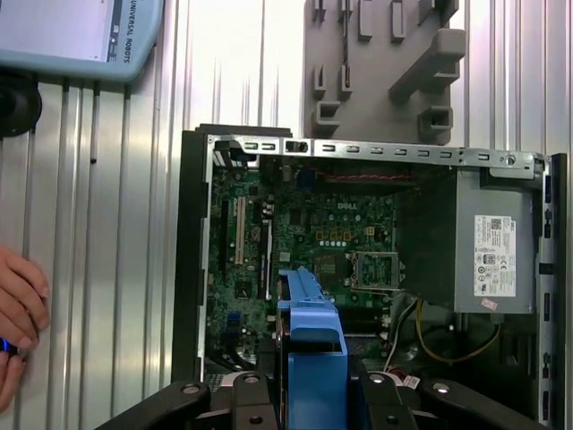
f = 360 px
**Question:** Estimate the true distance between the spot at pixel (244, 341) and the spot at pixel (36, 281). In inches, please.
**Answer:** 10.9 inches.

**Question:** Estimate the true distance between the spot at pixel (242, 26) and the spot at pixel (64, 85). In inches, please.
**Answer:** 10.0 inches.

**Question:** Estimate the true distance between the spot at pixel (168, 62) and the spot at pixel (270, 156). In inches, please.
**Answer:** 10.7 inches.

**Question:** From the viewpoint of this shot, is the spot at pixel (36, 281) under 30 inches away? Yes or no?
**Answer:** Yes.

**Question:** Given the spot at pixel (242, 26) and the spot at pixel (270, 156), return the one closer to the camera.
**Answer:** The spot at pixel (270, 156).

**Question:** Report the depth value at the spot at pixel (318, 348). In inches, please.
**Answer:** 5.1 inches.

**Question:** i need the depth for the spot at pixel (244, 341)
In inches, please.
**Answer:** 18.0 inches.

**Question:** The spot at pixel (64, 85) is how far from the camera in inches?
**Answer:** 18.6 inches.

